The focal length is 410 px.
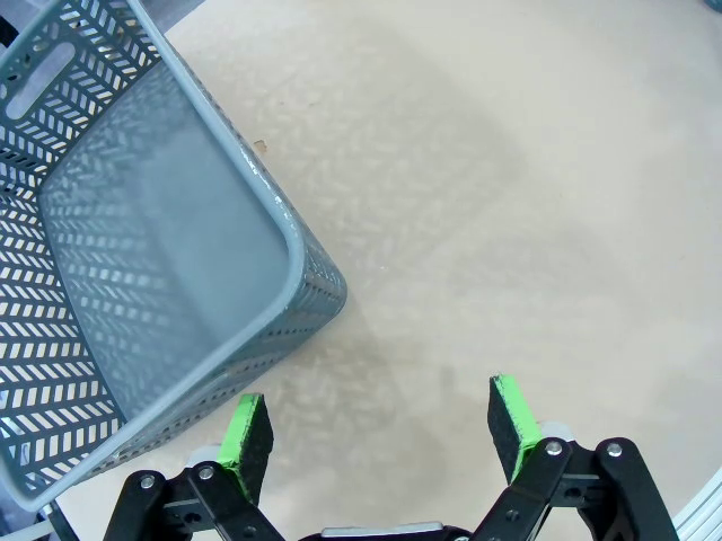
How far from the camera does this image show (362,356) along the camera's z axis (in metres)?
0.245

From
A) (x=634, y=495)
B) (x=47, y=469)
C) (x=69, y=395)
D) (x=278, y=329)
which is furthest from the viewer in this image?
(x=69, y=395)

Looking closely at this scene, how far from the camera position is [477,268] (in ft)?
0.786

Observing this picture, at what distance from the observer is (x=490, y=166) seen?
24.6 centimetres

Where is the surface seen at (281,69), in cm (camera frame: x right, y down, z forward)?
(-5.9, -15.5, 28.4)

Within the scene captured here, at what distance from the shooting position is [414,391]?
236mm

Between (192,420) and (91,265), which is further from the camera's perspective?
(91,265)

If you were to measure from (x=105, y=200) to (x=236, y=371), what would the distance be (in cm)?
22.5

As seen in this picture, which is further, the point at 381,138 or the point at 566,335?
the point at 381,138

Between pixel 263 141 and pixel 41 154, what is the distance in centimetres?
23.1

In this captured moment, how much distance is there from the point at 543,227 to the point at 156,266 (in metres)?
0.268

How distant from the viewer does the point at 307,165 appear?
0.880 ft

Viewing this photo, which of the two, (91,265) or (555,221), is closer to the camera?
(555,221)

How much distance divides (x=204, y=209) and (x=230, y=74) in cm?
11.5

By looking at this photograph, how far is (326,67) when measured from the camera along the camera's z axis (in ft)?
0.909

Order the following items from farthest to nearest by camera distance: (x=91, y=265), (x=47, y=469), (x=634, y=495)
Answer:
(x=91, y=265), (x=47, y=469), (x=634, y=495)

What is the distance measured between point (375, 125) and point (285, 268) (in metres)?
0.112

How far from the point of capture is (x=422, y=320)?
0.241 meters

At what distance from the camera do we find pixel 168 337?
0.876 feet

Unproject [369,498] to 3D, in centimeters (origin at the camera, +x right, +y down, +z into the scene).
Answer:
(0.7, 14.4, 23.1)

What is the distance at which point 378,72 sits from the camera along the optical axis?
268mm

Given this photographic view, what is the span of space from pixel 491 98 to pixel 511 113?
17 mm

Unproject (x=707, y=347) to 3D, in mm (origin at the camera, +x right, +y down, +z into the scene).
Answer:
(241, 52, 203)
